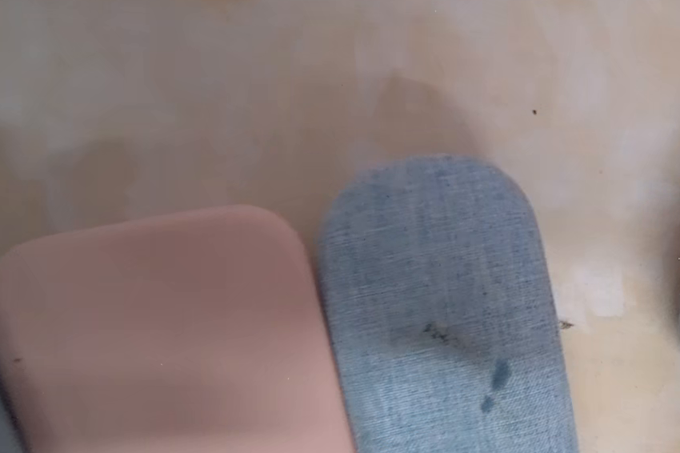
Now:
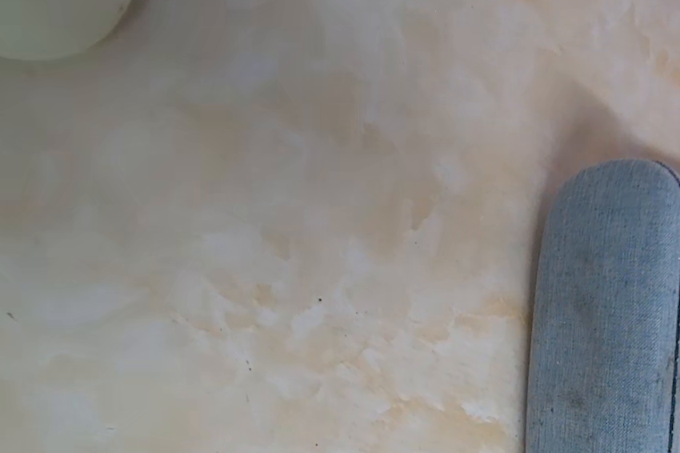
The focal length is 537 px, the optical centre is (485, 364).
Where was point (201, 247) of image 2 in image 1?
out of view
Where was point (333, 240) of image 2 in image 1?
out of view
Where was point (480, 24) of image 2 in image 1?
out of view
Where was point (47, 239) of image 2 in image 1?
out of view
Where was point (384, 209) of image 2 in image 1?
out of view
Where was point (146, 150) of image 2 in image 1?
out of view
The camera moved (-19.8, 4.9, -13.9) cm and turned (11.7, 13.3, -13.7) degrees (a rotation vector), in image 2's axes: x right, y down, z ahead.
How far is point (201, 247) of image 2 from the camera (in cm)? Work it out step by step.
In image 1: out of view, so can't triangulate
Depth by eye ≈ 17.8 cm
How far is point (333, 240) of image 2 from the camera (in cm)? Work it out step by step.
In image 1: out of view, so can't triangulate
Depth by eye ≈ 19.7 cm
